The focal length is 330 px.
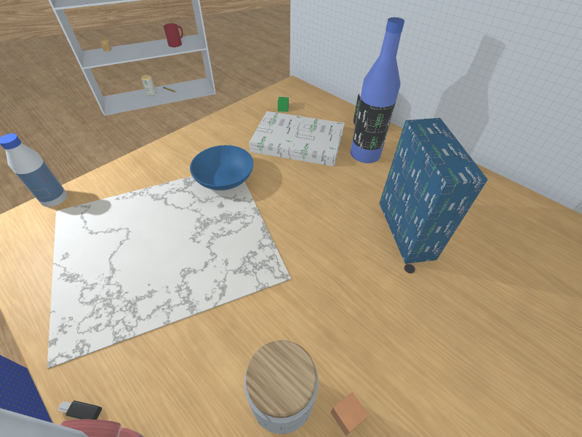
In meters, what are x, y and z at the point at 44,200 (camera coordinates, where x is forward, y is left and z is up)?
(0.677, 0.513, 0.037)

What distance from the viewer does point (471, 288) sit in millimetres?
577

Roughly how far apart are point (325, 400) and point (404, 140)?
1.405ft

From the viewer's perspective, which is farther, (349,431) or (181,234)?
(181,234)

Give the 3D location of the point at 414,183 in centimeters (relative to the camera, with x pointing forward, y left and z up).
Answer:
(54.1, -20.5, 5.9)

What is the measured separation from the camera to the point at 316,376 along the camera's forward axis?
14.84 inches

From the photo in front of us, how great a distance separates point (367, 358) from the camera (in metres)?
0.50

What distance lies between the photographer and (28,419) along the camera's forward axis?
253 millimetres

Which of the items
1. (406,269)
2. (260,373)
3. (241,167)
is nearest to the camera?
(260,373)

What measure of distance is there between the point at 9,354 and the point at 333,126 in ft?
4.43

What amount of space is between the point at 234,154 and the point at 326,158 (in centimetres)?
21.8

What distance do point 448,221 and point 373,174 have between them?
276 millimetres

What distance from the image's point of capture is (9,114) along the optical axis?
211.8 centimetres

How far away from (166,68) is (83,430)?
274.7 centimetres

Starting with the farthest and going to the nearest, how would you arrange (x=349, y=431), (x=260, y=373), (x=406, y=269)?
(x=406, y=269), (x=349, y=431), (x=260, y=373)

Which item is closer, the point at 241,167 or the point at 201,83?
the point at 241,167

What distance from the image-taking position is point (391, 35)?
23.49 inches

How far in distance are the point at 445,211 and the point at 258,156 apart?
463mm

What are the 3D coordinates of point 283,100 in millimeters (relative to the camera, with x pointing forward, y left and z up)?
(921, 22, 333)

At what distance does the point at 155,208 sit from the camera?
0.69 m

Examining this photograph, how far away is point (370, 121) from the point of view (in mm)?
710

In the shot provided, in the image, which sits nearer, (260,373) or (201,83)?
(260,373)

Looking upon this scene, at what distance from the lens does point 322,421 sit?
0.44 meters
